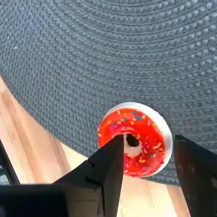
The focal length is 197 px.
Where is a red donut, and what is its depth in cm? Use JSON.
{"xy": [143, 130], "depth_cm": 10.7}
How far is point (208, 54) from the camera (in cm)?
10.2
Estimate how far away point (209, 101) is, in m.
0.11
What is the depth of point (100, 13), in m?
0.12
